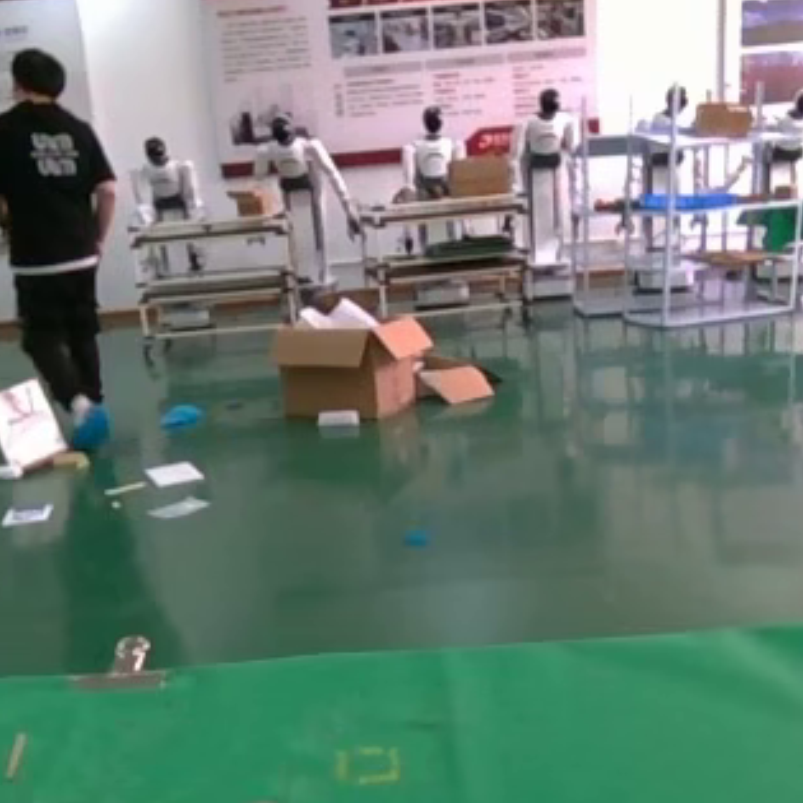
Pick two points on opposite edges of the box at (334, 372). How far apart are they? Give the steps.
Actual span ≈ 60.7 cm
Opposite edges: (280, 376), (415, 367)
Span in the image = √((415 − 280)² + (376 − 367)²) = 135 px
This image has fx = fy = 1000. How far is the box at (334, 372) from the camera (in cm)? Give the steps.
Distance = focal length × actual span ÷ span in the image = 1000 × 60.7 ÷ 135 = 449.6 cm
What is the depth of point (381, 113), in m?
7.07
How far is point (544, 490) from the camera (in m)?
3.62
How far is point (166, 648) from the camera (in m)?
2.62
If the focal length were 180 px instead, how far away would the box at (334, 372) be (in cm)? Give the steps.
Distance = focal length × actual span ÷ span in the image = 180 × 60.7 ÷ 135 = 80.9 cm
